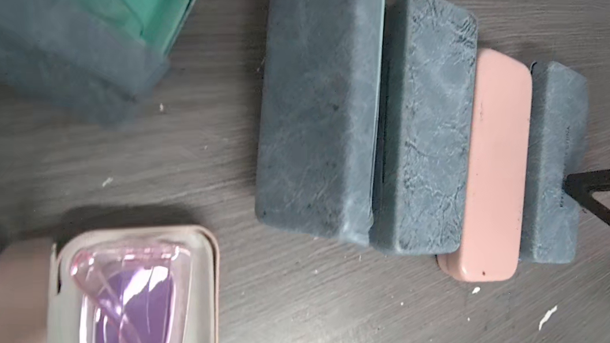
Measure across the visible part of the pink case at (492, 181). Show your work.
Actual span ≈ 16.3 cm
Endpoints: (473, 281), (517, 61)
Span in pixels = √((517 − 473)² + (281 − 61)²) = 224 px
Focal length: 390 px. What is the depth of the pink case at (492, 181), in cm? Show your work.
Distance from the camera = focal length × actual span ÷ span in pixels = 390 × 16.3 ÷ 224 = 28.4 cm
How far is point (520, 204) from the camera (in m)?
0.310
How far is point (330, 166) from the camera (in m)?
0.166
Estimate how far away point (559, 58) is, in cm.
39.1
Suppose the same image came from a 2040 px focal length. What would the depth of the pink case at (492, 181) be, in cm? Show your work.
Distance from the camera = focal length × actual span ÷ span in pixels = 2040 × 16.3 ÷ 224 = 148.4 cm
